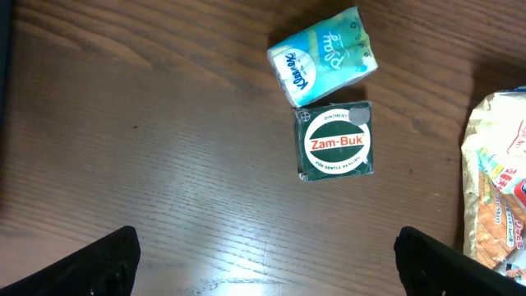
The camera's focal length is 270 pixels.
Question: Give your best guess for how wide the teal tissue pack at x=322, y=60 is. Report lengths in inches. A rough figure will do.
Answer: 2 inches

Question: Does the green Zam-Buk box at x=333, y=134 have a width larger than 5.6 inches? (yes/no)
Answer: no

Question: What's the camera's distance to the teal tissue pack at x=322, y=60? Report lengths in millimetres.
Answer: 202 millimetres

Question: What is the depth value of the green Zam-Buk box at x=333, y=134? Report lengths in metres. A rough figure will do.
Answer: 0.22 metres

